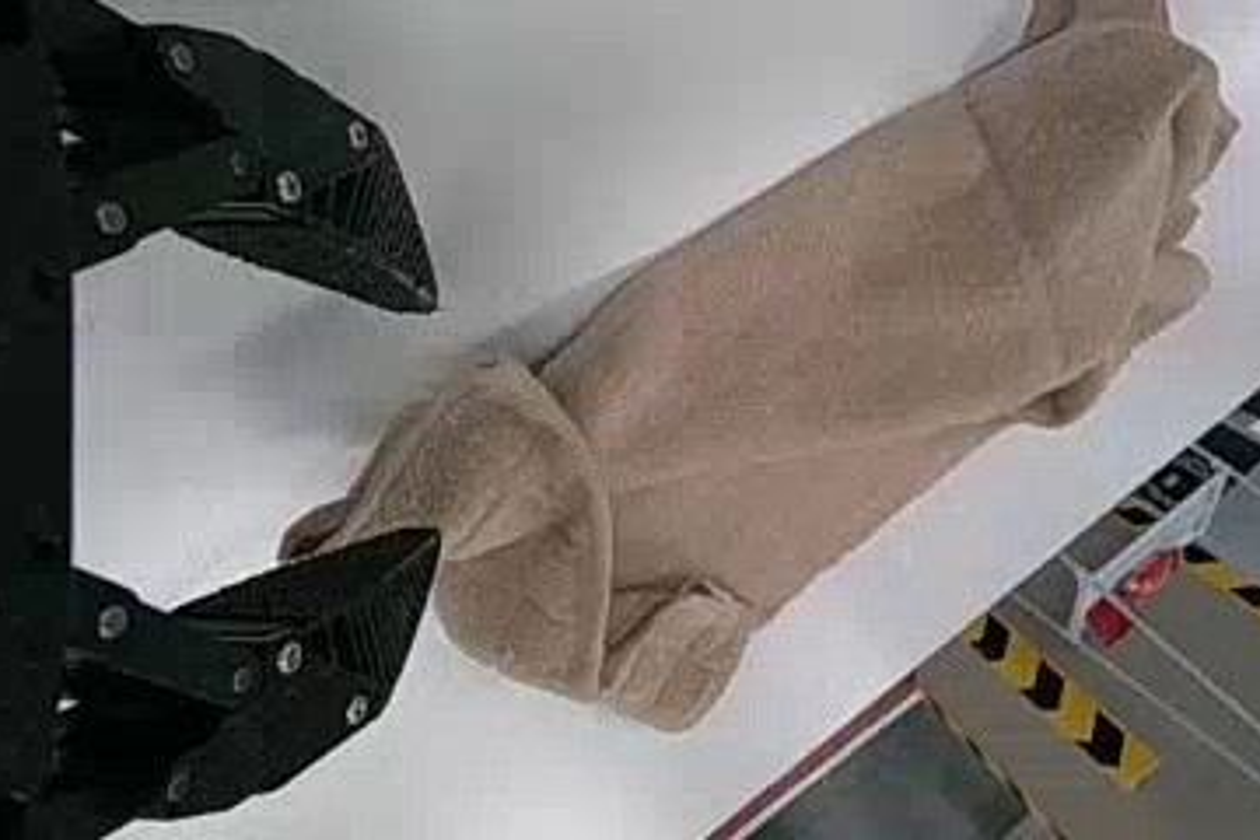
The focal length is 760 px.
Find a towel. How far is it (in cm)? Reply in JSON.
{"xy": [915, 306], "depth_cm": 32.0}
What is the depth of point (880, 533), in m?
0.470
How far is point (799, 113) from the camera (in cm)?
27.7
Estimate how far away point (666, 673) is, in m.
0.395
